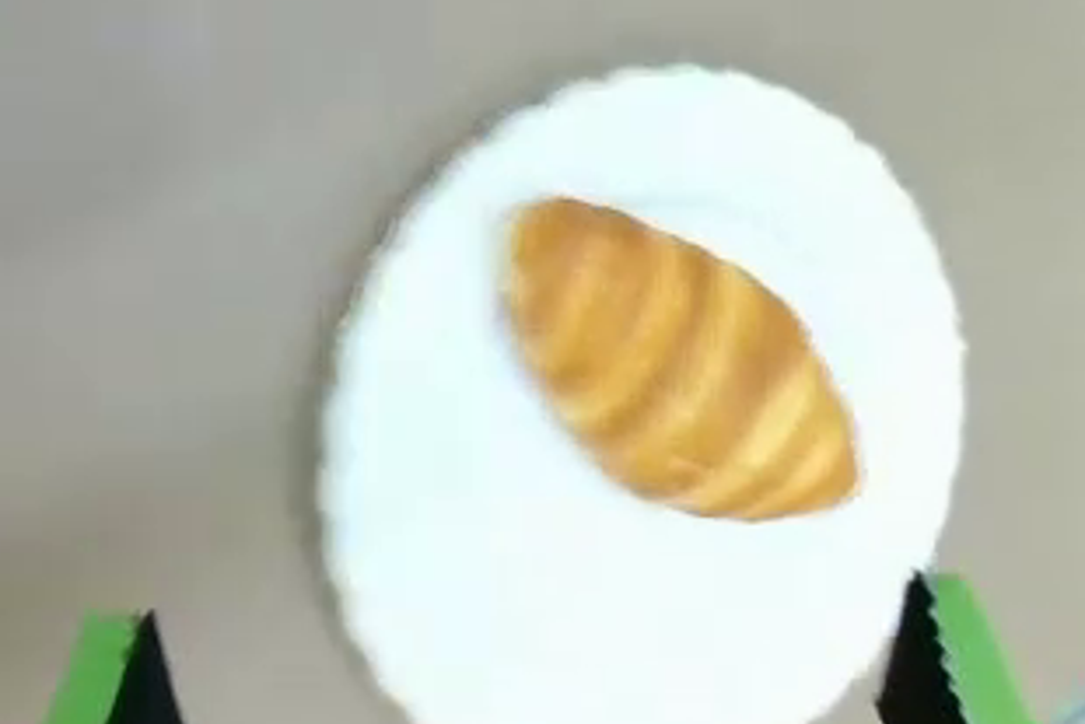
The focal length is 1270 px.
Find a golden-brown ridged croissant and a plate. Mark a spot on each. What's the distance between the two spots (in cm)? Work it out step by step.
Golden-brown ridged croissant: at (680, 368), depth ~ 33.1 cm
Plate: at (593, 641), depth ~ 36.8 cm
Offset in the image plane ~ 8.6 cm
Depth offset = 36.8 - 33.1 = 3.7 cm
Distance = sqrt(offset in the image plane**2 + depth offset**2) = sqrt(8.6**2 + 3.7**2) = 9.4 cm
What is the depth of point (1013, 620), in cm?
45.0
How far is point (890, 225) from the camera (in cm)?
39.7
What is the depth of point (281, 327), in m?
0.336
